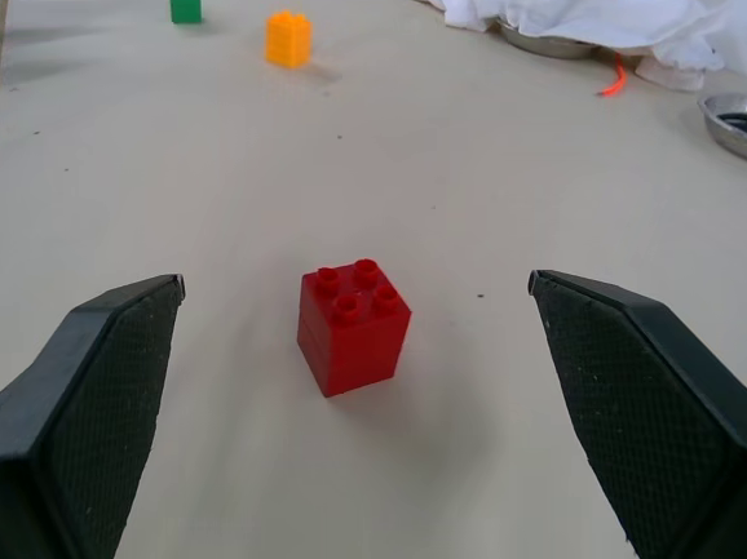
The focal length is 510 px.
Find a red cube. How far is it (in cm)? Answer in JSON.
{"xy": [354, 325], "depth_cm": 16.6}
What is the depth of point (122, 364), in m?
0.07
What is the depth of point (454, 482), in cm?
16.0
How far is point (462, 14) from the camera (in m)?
0.66
